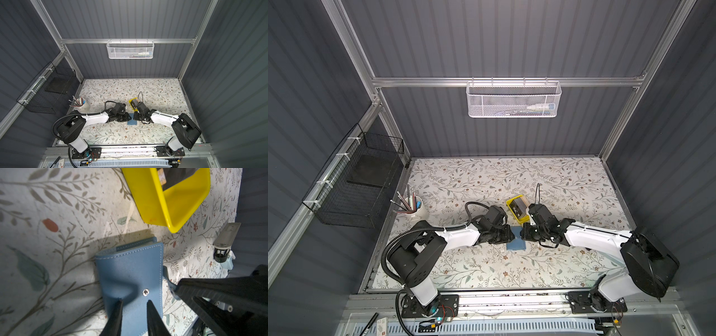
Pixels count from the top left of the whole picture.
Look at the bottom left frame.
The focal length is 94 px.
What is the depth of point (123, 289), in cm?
8.9
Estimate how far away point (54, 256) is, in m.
0.070
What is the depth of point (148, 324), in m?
0.085
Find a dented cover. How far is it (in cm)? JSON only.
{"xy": [130, 270], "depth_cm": 8.7}
